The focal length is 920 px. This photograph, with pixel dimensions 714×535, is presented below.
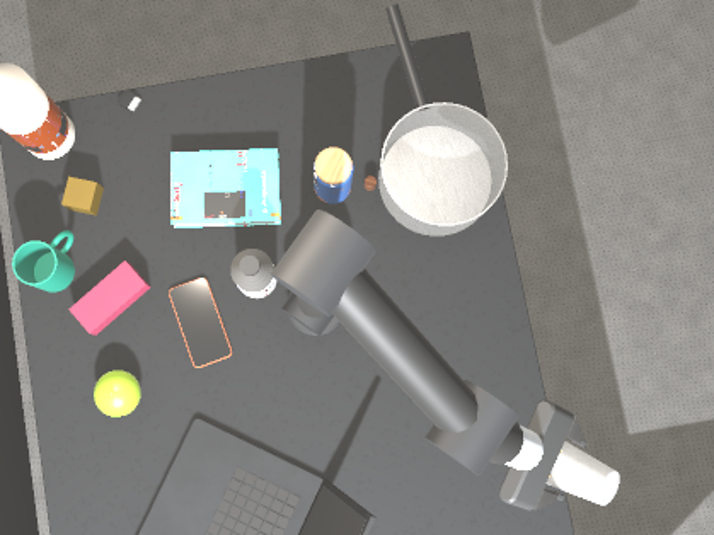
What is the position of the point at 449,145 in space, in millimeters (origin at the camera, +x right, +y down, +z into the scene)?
(157, -208, 1584)

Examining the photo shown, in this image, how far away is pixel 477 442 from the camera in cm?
102.7

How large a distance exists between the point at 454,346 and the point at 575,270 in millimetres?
940

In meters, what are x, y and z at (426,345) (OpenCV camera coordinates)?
(0.074, 0.082, 0.991)

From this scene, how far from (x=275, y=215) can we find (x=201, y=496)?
471 mm

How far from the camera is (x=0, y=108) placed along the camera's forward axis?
1311mm

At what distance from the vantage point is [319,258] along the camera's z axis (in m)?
0.90

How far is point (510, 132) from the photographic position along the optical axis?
243.0 centimetres

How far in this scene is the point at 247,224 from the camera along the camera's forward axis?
1553mm

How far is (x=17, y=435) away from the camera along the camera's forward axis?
87.38 inches

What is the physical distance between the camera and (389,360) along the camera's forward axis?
97.4 cm

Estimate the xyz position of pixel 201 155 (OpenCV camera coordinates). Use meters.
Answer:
(-0.260, -0.187, 1.538)

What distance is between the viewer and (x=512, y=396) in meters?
1.54

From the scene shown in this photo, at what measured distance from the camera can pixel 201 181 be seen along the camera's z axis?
1.53 metres
